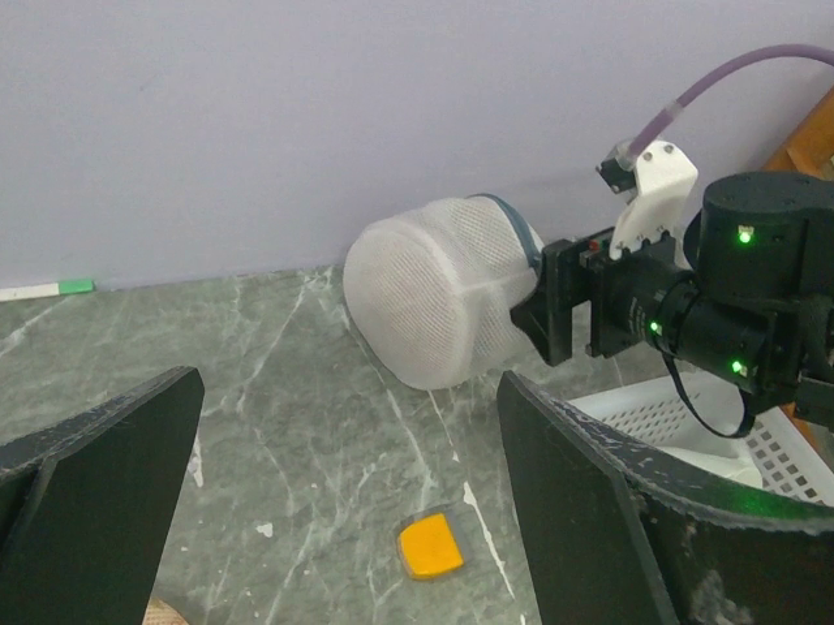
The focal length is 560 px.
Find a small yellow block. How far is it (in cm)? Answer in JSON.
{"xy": [431, 556], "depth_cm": 44.0}
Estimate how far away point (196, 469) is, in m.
0.47
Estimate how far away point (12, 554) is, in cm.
7.3
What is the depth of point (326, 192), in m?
0.56
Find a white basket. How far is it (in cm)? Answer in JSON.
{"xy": [643, 409], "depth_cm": 47.2}
